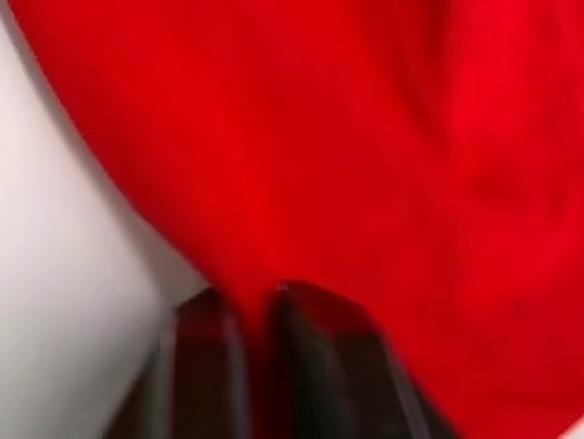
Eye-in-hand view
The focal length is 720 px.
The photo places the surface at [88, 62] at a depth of 92 millimetres.
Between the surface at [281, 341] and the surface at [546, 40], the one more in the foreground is the surface at [281, 341].
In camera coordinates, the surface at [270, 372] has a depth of 91 millimetres.
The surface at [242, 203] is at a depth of 98 millimetres.
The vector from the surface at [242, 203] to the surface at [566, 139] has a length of 70 millimetres.
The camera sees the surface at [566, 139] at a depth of 136 millimetres.
